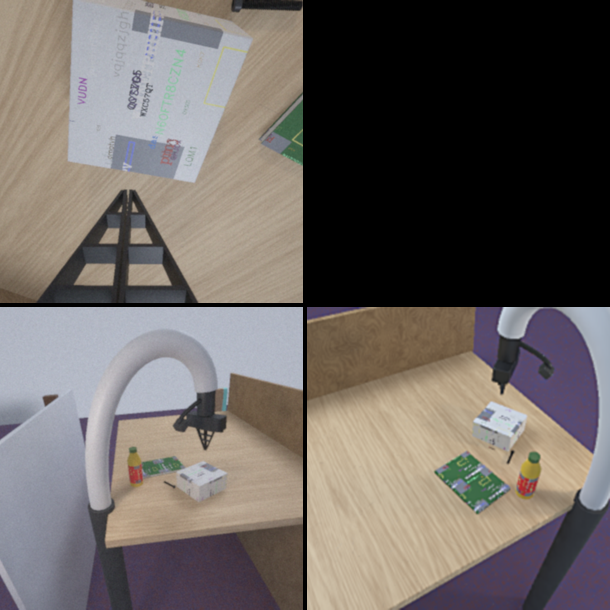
1. What's the front-to-back distance from the box near [149, 85] to the spot at pixel [223, 256], relative to the camera in mm?
232
2. How far is the bolt near [267, 5] from where the picture was taken in mm?
219
3. How far is the box near [149, 85] away from the bolt near [267, 5] in mm?
119
4. From where this photo was taken, how far away is the spot at pixel [43, 68] in mm?
260
5. Please estimate how far the spot at pixel [35, 32] lies from the spot at pixel [43, 68]. Measure in mm.
32
6. What is the distance between the spot at pixel [7, 246] and the spot at pixel [34, 203], measured point to point in mm?
121
